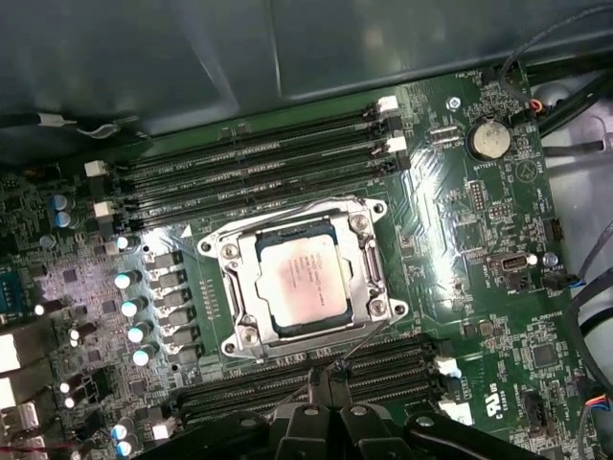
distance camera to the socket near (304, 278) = 19.8 centimetres.
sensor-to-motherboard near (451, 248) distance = 20.8 centimetres.
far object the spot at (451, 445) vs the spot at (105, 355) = The spot at (105, 355).
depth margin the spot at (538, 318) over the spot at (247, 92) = 3.5 centimetres.
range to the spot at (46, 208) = 20.2 centimetres.
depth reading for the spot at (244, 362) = 20.6 centimetres.
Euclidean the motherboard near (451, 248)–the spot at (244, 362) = 12.9 centimetres.
